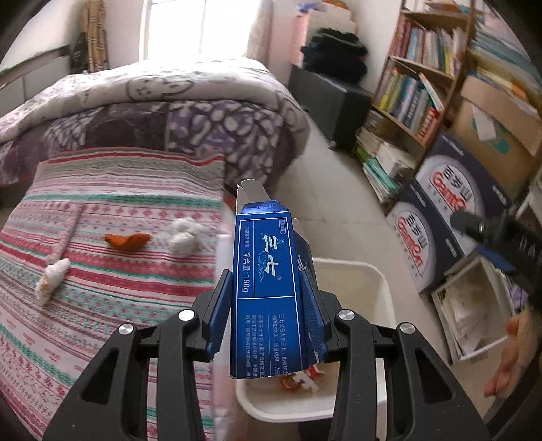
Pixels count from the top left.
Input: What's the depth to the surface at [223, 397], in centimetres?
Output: Relative to the camera, the surface at [223, 397] sits at a depth of 16.6 centimetres.
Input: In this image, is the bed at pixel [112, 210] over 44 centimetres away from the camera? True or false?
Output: False.
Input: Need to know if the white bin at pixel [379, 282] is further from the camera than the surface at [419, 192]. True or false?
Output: False.
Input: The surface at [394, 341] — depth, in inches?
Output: Measured from the camera, the surface at [394, 341] is 2.5 inches away.
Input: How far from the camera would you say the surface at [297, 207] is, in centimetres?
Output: The z-distance from the camera to the surface at [297, 207] is 77.6 centimetres.
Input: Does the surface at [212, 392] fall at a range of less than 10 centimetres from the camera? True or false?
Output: False.
